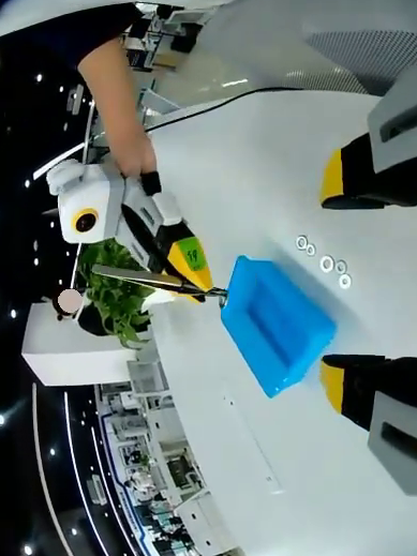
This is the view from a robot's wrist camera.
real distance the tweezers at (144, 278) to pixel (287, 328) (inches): 8.1
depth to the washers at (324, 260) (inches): 9.4
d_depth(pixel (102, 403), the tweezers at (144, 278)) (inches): 186.8
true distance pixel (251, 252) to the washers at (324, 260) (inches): 6.0
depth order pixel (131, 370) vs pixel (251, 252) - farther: pixel (131, 370)
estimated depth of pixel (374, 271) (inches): 7.0
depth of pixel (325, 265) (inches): 9.4
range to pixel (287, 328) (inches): 11.6
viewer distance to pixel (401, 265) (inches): 5.9
